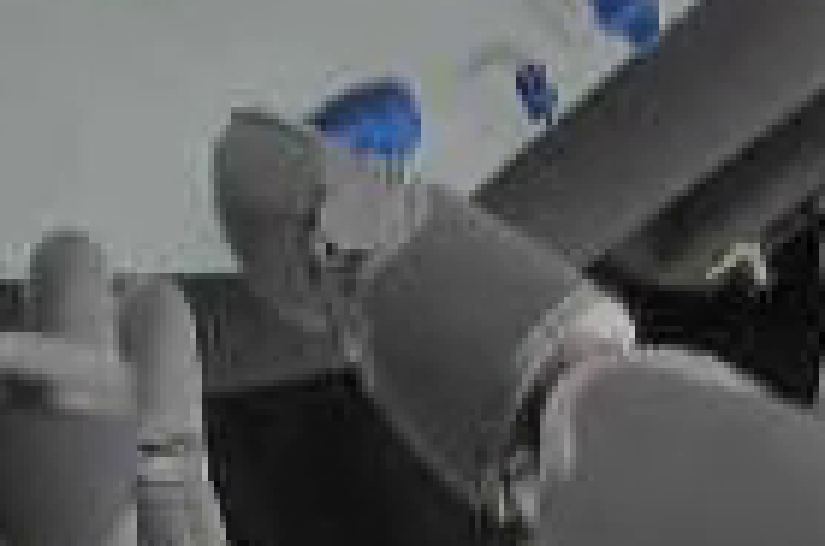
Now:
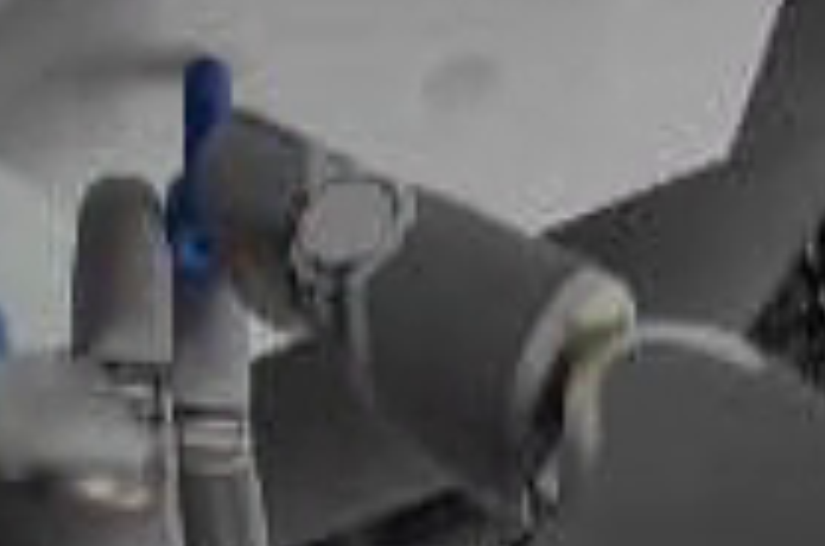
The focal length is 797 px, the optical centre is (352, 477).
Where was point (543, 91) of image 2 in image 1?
out of view
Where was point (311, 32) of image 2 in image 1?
out of view
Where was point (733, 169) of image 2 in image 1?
out of view
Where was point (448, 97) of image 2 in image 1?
out of view
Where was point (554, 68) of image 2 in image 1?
out of view
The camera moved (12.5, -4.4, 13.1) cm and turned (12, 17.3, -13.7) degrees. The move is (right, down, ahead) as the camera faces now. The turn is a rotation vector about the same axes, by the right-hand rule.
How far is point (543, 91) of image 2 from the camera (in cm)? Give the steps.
Match in image 1: out of view, so can't triangulate
Estimated depth ≈ 17.5 cm
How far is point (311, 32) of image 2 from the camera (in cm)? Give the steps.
Match in image 1: out of view, so can't triangulate
Estimated depth ≈ 13.2 cm
